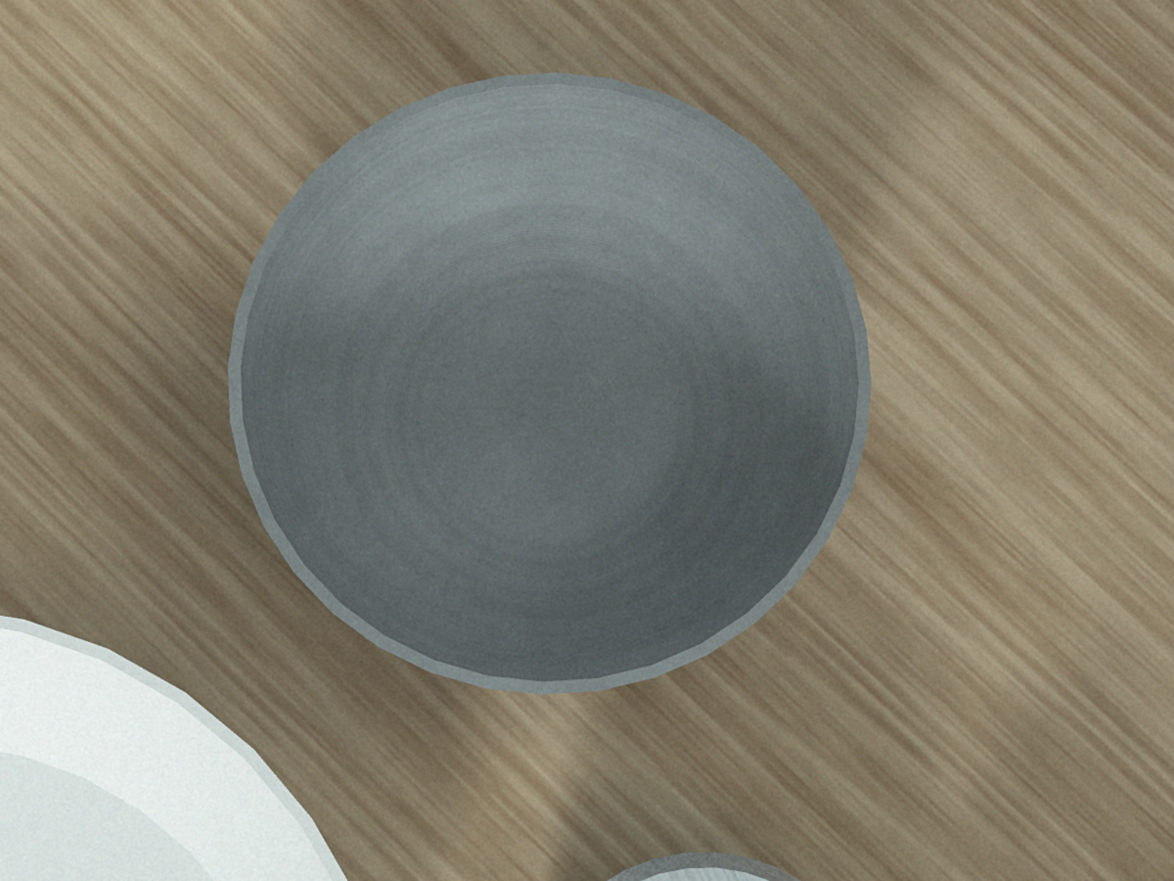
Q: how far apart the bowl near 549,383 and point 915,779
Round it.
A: 13 centimeters
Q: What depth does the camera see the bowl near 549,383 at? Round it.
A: 73 centimeters
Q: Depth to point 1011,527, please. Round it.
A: 73 centimeters
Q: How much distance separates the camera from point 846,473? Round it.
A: 68 centimeters
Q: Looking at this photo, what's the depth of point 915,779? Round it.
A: 71 centimeters
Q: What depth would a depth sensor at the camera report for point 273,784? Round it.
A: 66 centimeters
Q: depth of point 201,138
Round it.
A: 75 centimeters
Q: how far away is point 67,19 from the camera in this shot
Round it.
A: 76 centimeters
